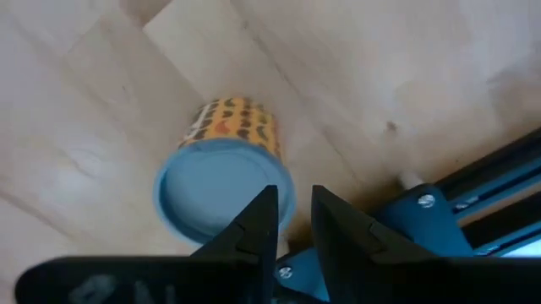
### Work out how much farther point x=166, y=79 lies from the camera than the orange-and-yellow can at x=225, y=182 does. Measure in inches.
1.3 inches, approximately.

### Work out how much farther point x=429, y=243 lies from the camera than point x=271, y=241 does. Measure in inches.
4.8 inches, approximately.

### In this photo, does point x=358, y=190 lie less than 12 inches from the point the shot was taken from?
yes

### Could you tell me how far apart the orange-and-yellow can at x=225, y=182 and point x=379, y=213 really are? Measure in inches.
They're about 4.3 inches apart.

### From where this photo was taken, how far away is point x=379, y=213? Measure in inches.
Approximately 7.0 inches.

